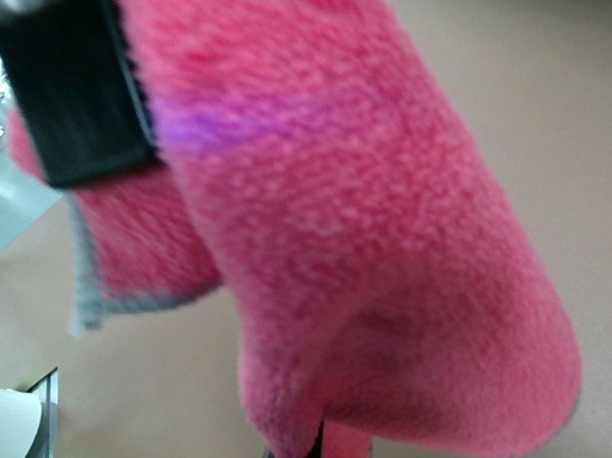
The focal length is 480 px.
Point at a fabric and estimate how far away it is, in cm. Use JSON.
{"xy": [324, 186], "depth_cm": 8.9}
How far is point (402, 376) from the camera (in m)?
0.125
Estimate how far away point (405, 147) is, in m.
0.092
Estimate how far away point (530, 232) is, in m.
0.436
